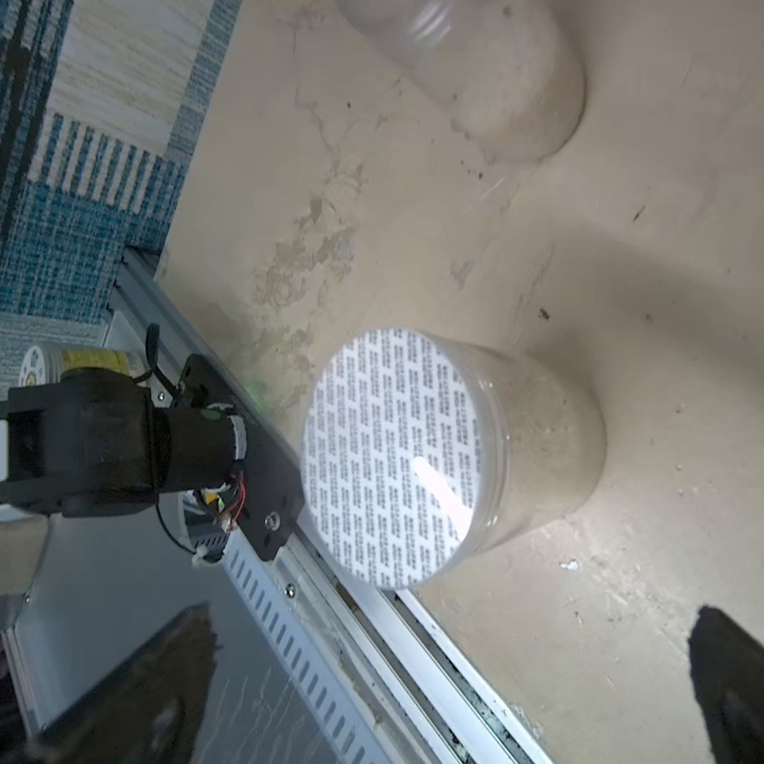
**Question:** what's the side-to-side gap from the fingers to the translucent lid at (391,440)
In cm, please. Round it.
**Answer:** left 2 centimetres

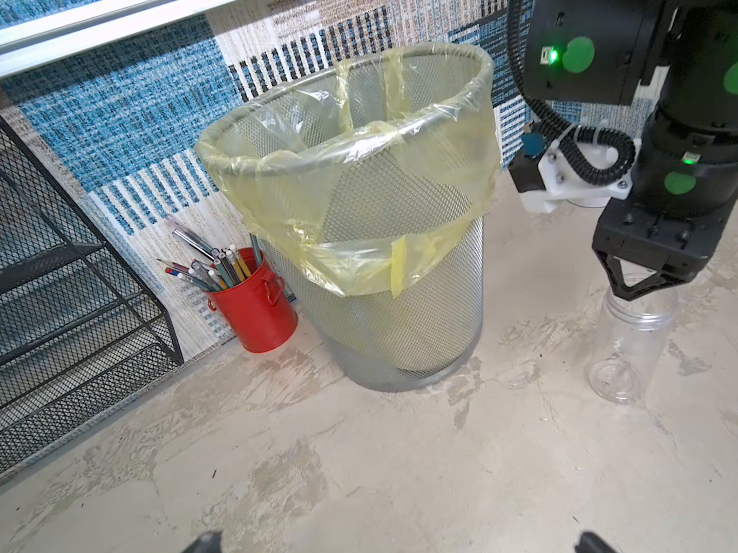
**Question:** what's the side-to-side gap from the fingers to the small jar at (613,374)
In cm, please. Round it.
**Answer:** right 21 centimetres

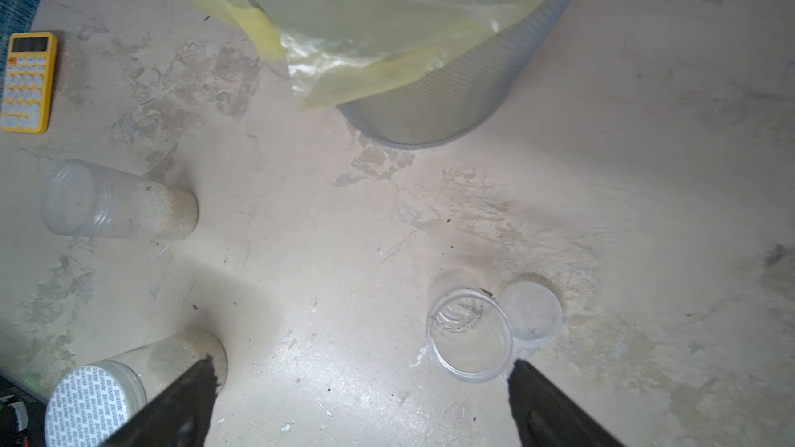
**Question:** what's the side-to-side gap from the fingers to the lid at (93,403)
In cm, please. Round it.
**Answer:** left 22 centimetres

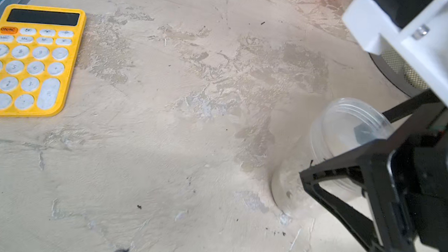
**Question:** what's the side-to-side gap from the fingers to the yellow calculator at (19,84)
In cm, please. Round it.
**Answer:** left 24 centimetres

